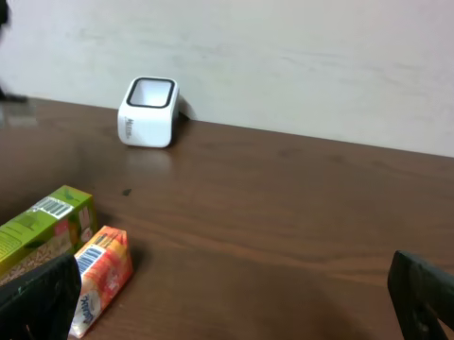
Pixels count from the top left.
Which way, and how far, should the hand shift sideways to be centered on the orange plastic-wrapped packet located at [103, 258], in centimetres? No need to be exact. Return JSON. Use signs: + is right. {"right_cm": -10}
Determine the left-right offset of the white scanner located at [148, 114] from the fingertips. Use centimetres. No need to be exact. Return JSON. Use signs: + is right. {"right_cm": -13}
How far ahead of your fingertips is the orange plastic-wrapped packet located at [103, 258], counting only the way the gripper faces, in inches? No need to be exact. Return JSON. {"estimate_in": 5}
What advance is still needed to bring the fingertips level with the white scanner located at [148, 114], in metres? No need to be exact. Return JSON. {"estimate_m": 0.40}
